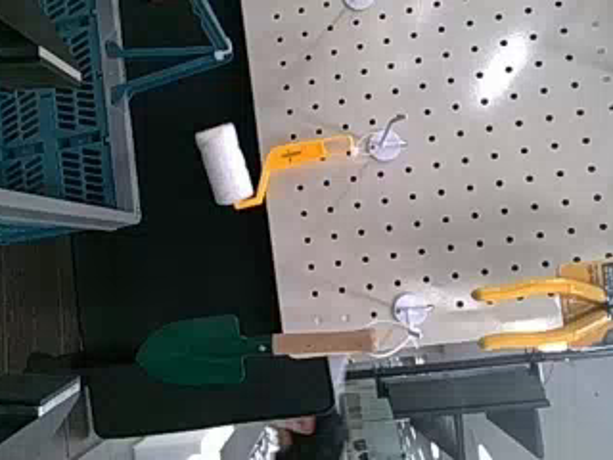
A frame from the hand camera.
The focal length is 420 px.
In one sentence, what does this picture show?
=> A sideways view of a pegboard with hand tools hanging from hooks, next to a black surface and a blue plastic crate.
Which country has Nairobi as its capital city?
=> Kenya
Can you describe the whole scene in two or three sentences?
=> The view is turned sideways and shows a pale pegboard with round white hooks, from which a small paint roller and a garden trowel hang. A yellow-handled tool is at the right edge, and a blue plastic crate sits by a black surface on the left. Dark gripper parts show at the left edge, and a cluttered room is visible in the background.
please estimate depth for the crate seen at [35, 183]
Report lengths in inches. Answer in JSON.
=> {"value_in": 15.2}
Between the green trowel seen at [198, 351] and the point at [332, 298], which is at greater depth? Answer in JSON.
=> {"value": "point at [332, 298]"}
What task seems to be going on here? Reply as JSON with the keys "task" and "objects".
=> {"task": "hanging tools on a pegboard or taking them off", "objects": ["paint roller", "garden trowel", "yellow-handled tool", "pegboard hooks"]}
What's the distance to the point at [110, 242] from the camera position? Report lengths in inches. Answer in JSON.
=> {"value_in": 19.3}
